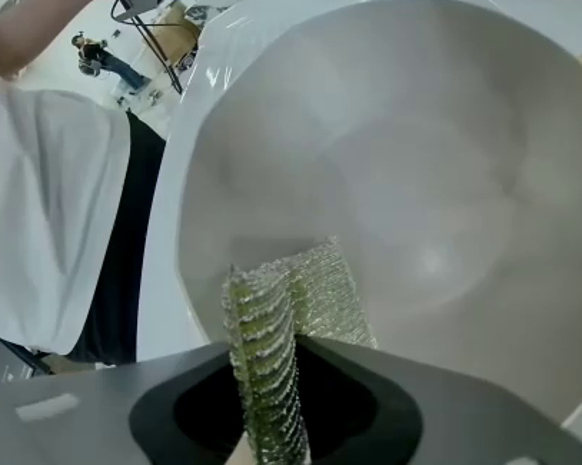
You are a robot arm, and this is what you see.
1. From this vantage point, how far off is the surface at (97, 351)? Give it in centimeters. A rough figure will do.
about 21 cm
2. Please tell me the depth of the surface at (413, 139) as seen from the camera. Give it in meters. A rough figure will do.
about 0.16 m
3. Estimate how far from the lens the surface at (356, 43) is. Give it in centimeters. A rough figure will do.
about 15 cm
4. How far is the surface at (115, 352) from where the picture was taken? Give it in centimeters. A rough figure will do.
about 22 cm
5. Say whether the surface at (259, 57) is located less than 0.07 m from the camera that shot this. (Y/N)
N
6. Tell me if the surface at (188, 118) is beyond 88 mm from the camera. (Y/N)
Y
